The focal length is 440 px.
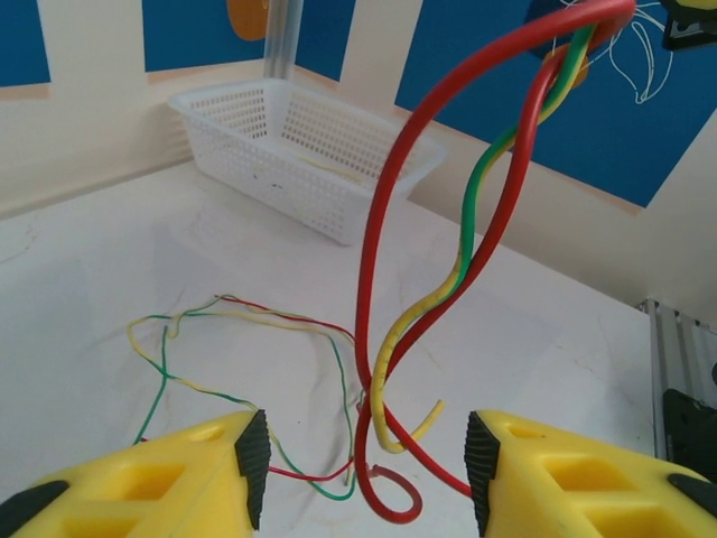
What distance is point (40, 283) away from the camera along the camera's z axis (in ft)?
1.383

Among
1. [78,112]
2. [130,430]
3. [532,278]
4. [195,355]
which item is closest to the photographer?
[130,430]

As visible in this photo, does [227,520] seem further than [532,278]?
No

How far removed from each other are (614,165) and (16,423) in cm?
73.1

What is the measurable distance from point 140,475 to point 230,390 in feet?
1.061

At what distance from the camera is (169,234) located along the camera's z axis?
52.6cm

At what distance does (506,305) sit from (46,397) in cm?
49.5

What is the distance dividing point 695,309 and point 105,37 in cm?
88.3

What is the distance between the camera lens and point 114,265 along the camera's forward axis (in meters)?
0.464

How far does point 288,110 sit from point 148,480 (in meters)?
0.777

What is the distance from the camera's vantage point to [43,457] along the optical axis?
0.988 ft

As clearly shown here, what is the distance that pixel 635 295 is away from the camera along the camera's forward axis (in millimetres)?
686

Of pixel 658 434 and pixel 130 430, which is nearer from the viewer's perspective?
pixel 130 430

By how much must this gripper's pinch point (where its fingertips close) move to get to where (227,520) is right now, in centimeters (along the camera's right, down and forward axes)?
(-2.3, 0.6, -2.3)

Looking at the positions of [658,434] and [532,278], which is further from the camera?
[532,278]

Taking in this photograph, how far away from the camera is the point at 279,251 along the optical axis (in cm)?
54.8

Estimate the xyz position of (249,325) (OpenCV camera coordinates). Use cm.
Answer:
(-11.0, 5.7, 44.1)

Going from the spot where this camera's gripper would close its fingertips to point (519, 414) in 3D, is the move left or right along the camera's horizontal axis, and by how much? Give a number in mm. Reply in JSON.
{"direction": "right", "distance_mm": 156}

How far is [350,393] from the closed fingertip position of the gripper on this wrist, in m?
0.321

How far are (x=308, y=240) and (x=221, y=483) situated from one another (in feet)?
1.712

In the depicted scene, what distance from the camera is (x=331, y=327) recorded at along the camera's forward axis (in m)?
0.463

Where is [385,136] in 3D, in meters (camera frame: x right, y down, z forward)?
(0.043, -0.215, 0.718)

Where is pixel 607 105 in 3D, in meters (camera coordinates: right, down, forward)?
(0.339, -0.221, 0.595)

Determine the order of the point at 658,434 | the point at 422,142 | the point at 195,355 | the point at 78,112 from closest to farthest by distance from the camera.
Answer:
the point at 195,355 < the point at 658,434 < the point at 78,112 < the point at 422,142

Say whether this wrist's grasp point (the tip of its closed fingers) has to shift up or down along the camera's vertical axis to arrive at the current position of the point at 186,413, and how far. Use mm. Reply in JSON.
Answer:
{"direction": "down", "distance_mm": 81}

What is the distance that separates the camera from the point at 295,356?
42.3 cm

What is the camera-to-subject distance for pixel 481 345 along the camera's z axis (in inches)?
19.63
